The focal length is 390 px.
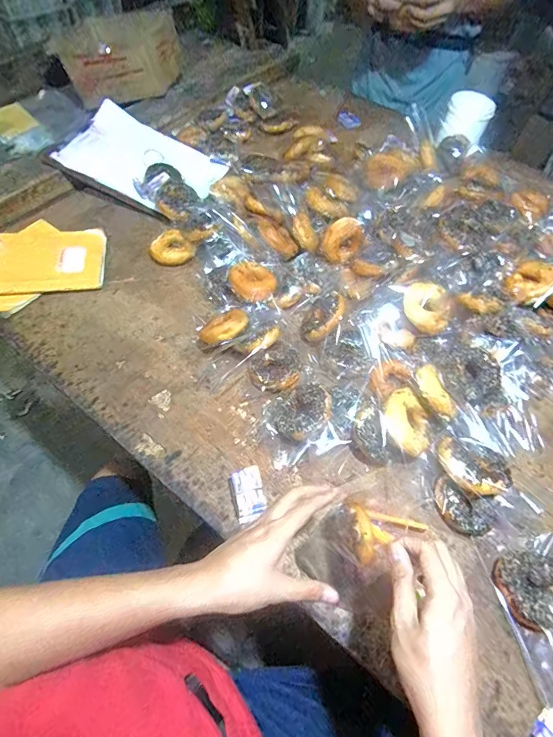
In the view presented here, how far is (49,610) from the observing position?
1.110 ft

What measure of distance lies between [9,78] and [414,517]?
1420 mm

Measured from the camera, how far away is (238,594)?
369 mm

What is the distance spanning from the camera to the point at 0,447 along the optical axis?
4.096ft

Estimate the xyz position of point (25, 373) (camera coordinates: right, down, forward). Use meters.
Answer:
(-0.890, 0.019, 1.396)

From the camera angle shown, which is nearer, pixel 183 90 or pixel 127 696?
pixel 127 696

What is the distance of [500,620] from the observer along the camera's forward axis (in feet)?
1.588

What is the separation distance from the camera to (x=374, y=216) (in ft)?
2.683

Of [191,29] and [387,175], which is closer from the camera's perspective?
[387,175]

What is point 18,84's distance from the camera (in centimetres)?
108.3

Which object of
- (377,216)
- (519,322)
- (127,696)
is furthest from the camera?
(377,216)

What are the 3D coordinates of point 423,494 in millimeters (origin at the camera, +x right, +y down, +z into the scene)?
(208, 178, 556)

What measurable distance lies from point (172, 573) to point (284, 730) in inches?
12.31

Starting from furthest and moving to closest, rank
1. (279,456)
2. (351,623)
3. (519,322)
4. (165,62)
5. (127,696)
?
1. (165,62)
2. (519,322)
3. (279,456)
4. (351,623)
5. (127,696)

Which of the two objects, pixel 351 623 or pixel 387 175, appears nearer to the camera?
pixel 351 623

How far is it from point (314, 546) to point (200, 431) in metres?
0.234

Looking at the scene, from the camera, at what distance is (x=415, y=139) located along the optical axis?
1.049 m

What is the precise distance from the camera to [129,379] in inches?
26.02

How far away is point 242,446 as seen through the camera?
0.594 meters

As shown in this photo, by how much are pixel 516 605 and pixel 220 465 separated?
41.0cm

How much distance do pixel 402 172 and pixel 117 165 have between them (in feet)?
2.221

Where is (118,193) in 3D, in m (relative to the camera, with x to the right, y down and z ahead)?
(-0.359, -0.397, 0.896)

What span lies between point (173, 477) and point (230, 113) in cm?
98.6
